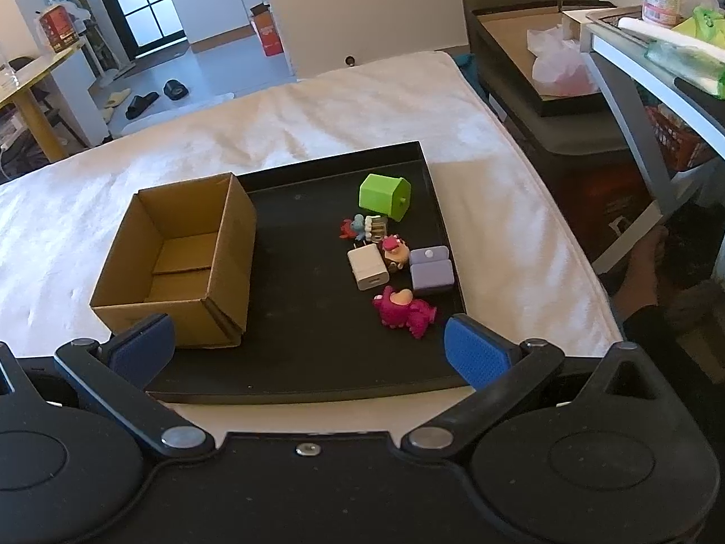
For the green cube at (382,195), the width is six centimetres.
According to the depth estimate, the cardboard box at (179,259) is fifty-seven centimetres from the camera.
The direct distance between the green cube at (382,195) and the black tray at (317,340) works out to nineteen centimetres.
